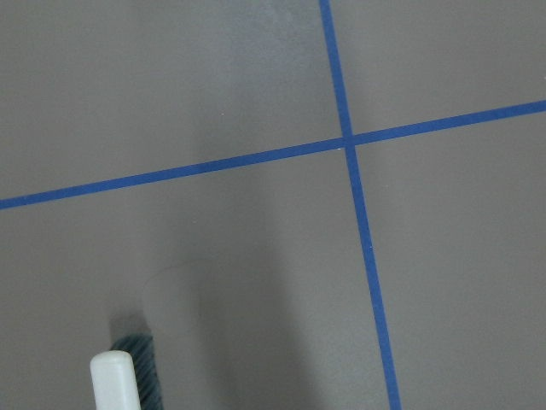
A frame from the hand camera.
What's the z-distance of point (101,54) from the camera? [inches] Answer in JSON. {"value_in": 15.7}
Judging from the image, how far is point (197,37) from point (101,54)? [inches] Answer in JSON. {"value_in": 4.0}
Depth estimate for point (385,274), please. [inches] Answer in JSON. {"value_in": 14.5}
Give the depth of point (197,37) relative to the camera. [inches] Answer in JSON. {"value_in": 15.3}
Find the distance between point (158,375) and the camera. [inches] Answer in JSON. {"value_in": 15.4}
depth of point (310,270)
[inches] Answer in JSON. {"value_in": 14.8}
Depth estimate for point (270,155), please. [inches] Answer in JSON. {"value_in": 15.0}
